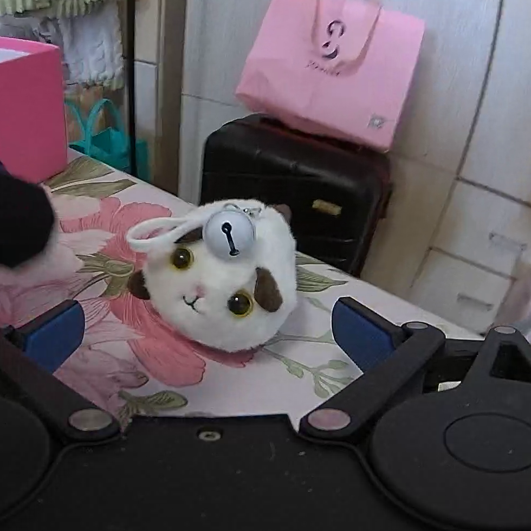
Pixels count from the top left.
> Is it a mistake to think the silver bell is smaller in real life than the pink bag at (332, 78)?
no
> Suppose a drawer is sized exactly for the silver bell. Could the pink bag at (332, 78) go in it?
no
